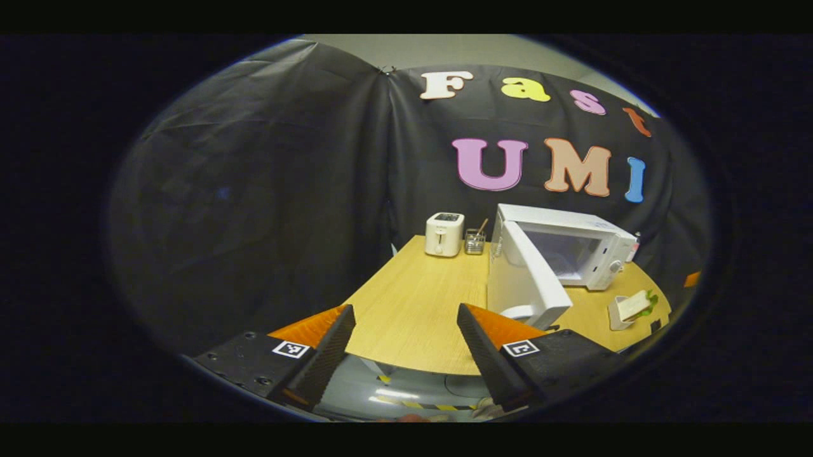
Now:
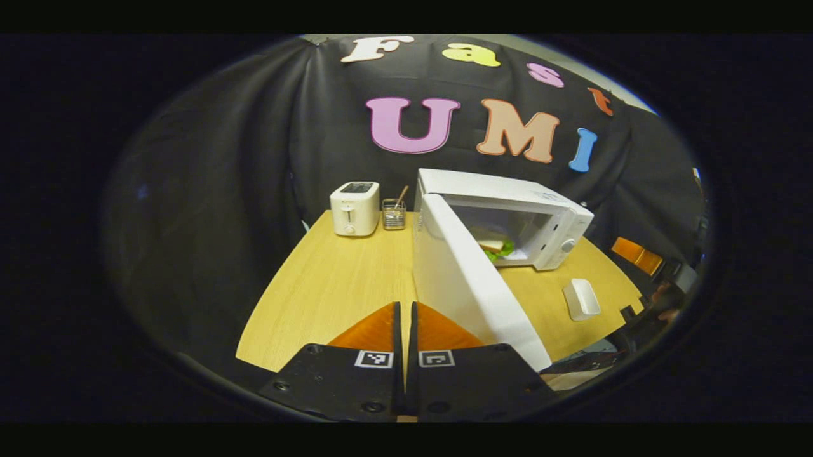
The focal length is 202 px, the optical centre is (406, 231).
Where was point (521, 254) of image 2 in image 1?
[576, 275]
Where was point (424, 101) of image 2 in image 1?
[499, 143]
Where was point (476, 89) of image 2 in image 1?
[537, 128]
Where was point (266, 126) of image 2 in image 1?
[369, 157]
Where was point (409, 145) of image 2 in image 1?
[490, 183]
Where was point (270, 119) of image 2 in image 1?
[372, 151]
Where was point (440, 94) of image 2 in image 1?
[510, 136]
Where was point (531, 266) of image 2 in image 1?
[584, 286]
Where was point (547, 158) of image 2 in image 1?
[605, 192]
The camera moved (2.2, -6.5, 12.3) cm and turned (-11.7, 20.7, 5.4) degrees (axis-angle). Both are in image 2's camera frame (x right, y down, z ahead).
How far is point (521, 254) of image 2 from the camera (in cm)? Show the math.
Match in image 1: (576, 275)
Lens distortion: too large to triangulate
Depth by eye ≈ 48.8 cm
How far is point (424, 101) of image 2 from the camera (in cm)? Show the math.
Match in image 1: (499, 143)
Lens distortion: too large to triangulate
Depth by eye ≈ 55.6 cm
